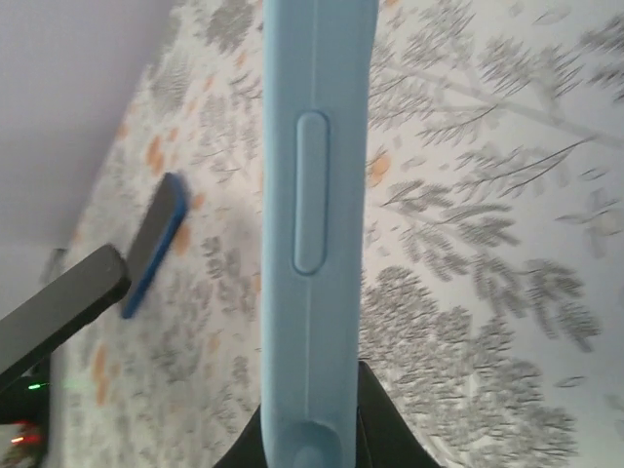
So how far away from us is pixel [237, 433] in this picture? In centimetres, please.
Pixel [237, 433] appears at a camera distance of 24.5 centimetres.

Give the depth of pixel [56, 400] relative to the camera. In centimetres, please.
Pixel [56, 400] has a depth from the camera of 55.9 centimetres.

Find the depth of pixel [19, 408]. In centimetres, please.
Measured from the camera, pixel [19, 408] is 55.6 centimetres away.

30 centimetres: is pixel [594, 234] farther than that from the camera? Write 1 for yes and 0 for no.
0

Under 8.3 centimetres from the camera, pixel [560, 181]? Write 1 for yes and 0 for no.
0

